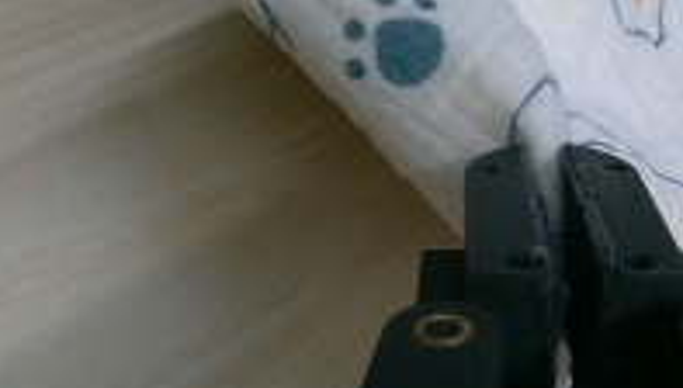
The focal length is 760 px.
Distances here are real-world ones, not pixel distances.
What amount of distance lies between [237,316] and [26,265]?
0.140ft

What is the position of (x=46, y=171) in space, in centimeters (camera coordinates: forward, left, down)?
(17.5, 6.2, -0.5)

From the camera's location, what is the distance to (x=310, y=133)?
0.634ft

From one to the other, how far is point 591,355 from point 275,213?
0.112 m

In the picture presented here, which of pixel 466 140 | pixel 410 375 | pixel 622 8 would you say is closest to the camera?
pixel 410 375

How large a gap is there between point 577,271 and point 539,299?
13 mm

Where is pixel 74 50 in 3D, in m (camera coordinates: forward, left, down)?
(0.190, 0.062, -0.034)

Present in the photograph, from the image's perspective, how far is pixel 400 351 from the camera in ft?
0.221

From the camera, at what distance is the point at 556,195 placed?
0.107m

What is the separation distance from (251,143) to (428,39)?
8.6 centimetres

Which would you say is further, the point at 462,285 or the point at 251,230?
the point at 251,230

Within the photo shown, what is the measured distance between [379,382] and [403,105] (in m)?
0.058

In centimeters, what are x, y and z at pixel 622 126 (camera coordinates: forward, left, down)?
(15.3, -6.0, -1.4)

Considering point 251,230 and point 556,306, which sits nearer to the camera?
point 556,306

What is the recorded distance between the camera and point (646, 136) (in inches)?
6.07

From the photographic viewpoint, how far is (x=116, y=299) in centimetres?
16.6

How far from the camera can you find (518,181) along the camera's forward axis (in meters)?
0.094

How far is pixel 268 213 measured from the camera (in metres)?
0.182

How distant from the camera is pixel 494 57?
109 mm

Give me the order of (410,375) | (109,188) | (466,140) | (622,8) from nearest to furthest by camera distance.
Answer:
1. (410,375)
2. (466,140)
3. (622,8)
4. (109,188)

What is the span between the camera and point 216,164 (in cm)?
18.4

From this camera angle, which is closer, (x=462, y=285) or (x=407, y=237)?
(x=462, y=285)

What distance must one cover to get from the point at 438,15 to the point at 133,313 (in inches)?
3.68
